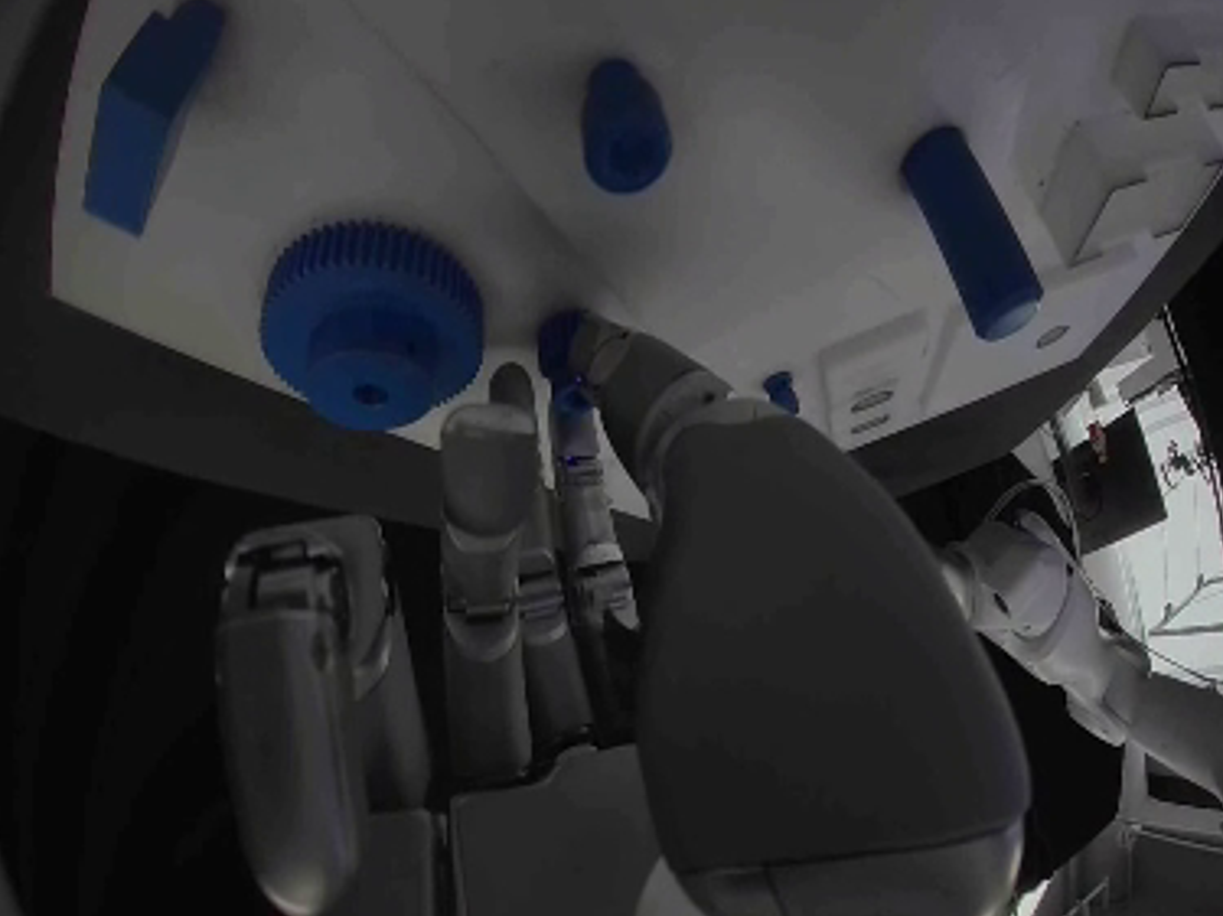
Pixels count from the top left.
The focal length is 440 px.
Prompt: Starting at the longer blue cylinder seen at (x=973, y=233) in the picture, which direction, left or right, leads horizontally to the short blue stub?
Response: left

Prompt: Poking the longer blue cylinder seen at (x=973, y=233) so it drifts toward the short blue stub: right or left side, as the camera sees it?
Response: right

Prompt: If the rule is 'grab the blue gear unless it is closer to the camera than the short blue stub', should the blue gear be grabbed?
Response: yes

